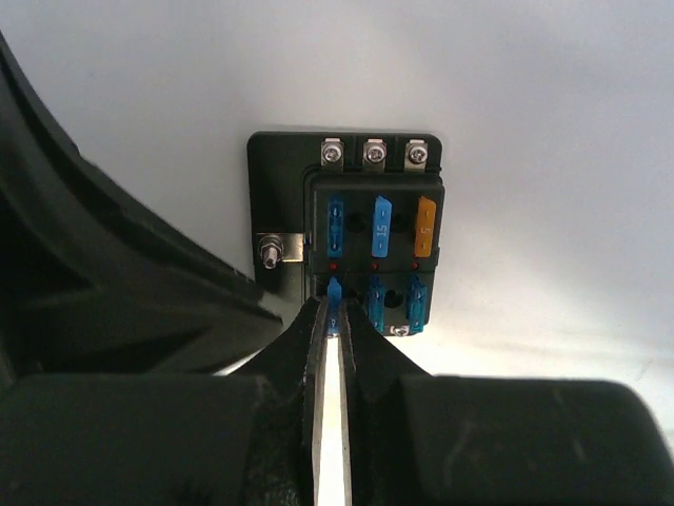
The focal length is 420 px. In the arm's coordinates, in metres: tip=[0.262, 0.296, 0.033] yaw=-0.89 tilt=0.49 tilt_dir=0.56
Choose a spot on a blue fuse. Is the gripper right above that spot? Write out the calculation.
Blue fuse: pixel (382, 206)
Spot straight below the gripper: (323, 292)
Offset right in the image: about 0.021 m
Offset up in the image: about 0.035 m
Image right, in the arm's axes = (cos(yaw), sin(yaw)) = (cos(-0.89), sin(-0.89)) = (0.629, -0.777)
Image up, in the arm's axes = (-sin(yaw), cos(yaw)) = (0.777, 0.629)
Move = offset right * image right + offset up * image up = 0.021 * (0.629, -0.777) + 0.035 * (0.777, 0.629) = (0.040, 0.006) m
New position = tip + move = (0.262, 0.296) + (0.040, 0.006) = (0.302, 0.302) m
Distance to move = sqrt(0.040^2 + 0.006^2) = 0.040 m
Lined up (within 0.02 m)? 0.040 >= 0.02, so no
